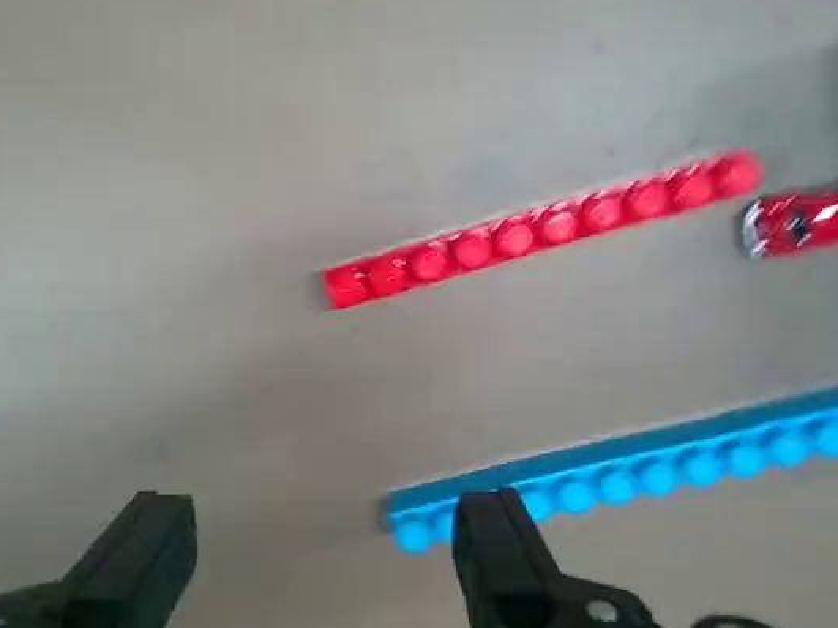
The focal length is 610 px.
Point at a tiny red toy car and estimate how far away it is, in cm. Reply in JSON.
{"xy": [788, 223], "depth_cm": 44.9}
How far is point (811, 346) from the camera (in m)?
0.468
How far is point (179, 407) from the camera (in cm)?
50.3
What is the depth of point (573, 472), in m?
0.454
